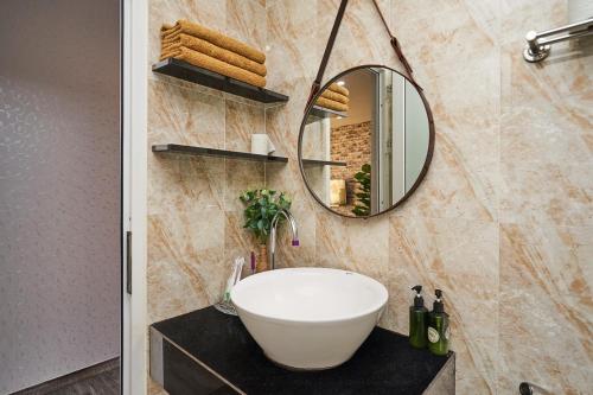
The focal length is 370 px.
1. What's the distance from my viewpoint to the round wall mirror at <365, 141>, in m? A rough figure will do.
Somewhere near 1.23 metres.
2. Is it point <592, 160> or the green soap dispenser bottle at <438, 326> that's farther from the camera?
The more distant is the green soap dispenser bottle at <438, 326>.
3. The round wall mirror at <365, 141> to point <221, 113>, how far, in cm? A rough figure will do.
My estimate is 57 centimetres.
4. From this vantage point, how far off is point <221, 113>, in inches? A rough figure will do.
That's 56 inches.
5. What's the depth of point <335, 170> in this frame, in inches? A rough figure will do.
Roughly 52 inches from the viewpoint.
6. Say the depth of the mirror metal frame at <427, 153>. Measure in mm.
1082 millimetres from the camera.
